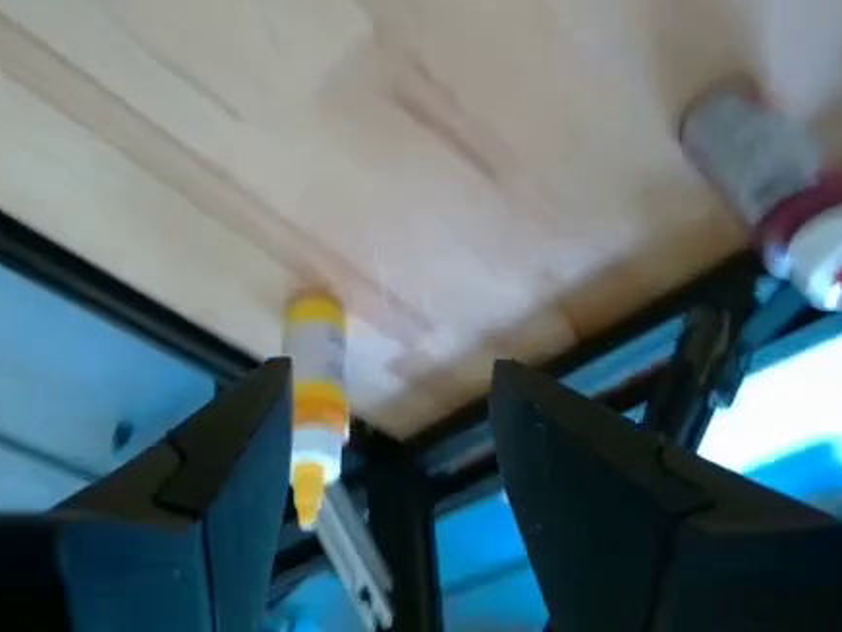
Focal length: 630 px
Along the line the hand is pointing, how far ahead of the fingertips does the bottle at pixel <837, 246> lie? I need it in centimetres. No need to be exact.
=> About 8 cm
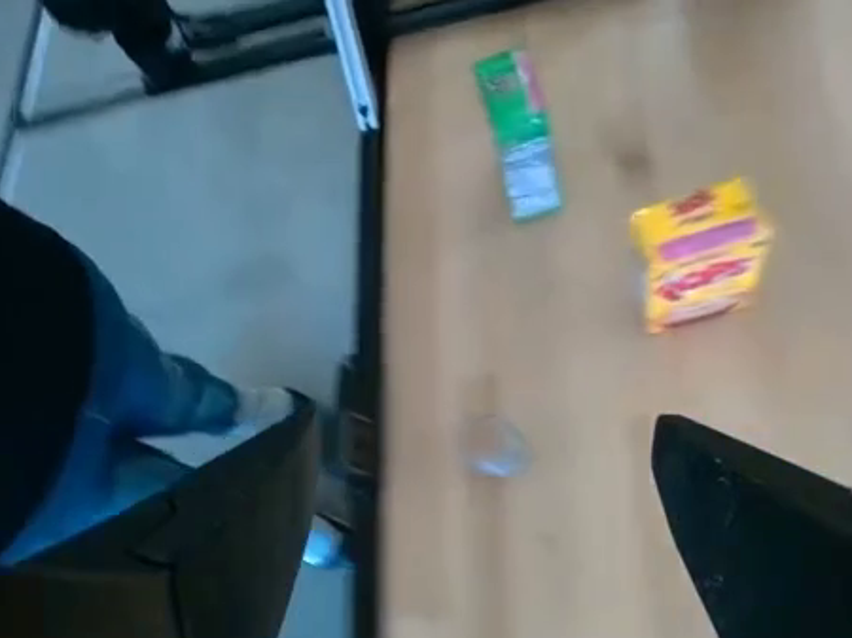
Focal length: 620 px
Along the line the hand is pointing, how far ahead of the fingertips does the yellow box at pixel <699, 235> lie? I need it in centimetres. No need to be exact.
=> About 26 cm
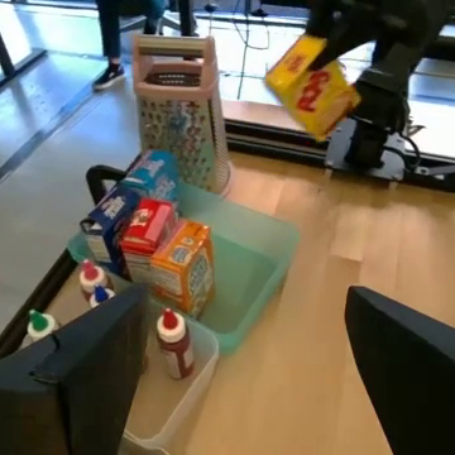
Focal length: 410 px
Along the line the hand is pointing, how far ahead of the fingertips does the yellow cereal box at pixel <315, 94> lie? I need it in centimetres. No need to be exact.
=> About 42 cm
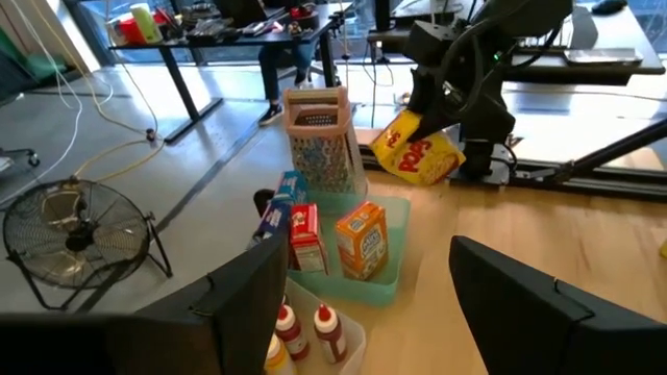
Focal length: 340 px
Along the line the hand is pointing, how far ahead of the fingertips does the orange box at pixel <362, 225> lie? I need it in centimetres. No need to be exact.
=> About 35 cm
